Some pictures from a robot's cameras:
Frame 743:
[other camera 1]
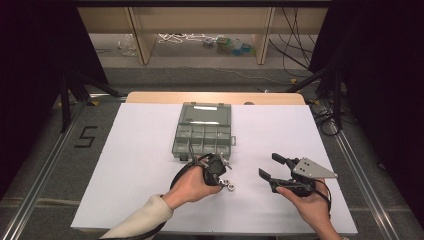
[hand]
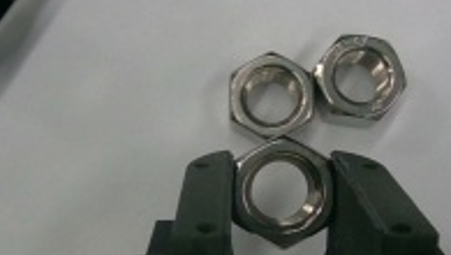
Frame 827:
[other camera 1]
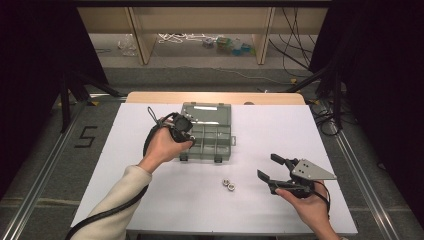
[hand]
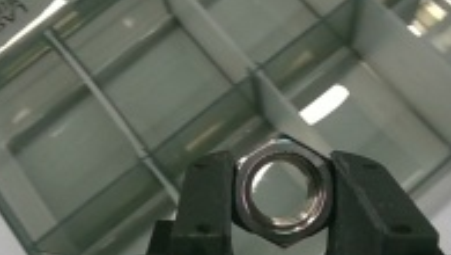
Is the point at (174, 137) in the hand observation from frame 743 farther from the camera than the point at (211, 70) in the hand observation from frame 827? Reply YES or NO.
NO
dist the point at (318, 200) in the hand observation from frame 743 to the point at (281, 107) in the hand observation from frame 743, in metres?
0.043 m
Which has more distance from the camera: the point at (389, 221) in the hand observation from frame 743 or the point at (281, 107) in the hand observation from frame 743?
the point at (281, 107) in the hand observation from frame 743
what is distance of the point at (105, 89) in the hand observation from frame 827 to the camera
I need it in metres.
0.223 m
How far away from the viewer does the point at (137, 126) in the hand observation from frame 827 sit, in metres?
0.216 m
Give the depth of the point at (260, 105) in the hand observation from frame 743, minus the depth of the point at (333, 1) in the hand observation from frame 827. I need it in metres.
-0.066 m
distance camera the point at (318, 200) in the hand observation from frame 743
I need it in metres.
0.097 m
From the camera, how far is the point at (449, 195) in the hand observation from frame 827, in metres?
0.191 m
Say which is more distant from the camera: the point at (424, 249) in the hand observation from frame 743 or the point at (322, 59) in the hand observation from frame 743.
the point at (322, 59) in the hand observation from frame 743
